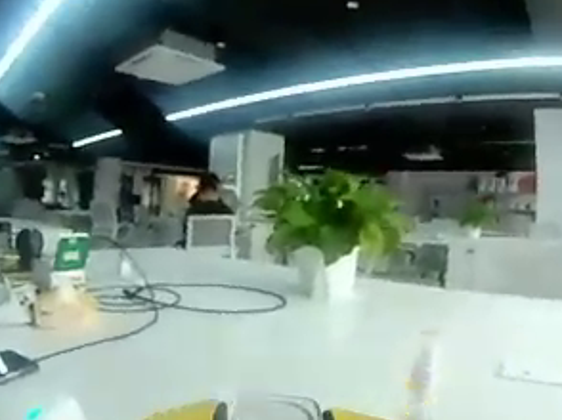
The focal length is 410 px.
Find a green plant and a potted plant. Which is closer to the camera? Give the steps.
Green plant: pixel (337, 212), depth ≈ 88.5 cm
Potted plant: pixel (482, 210), depth ≈ 462.8 cm
Comparison: 88.5 < 462.8
Closer: green plant
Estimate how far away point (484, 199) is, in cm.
476.8
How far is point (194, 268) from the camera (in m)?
1.381
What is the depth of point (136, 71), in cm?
395.8
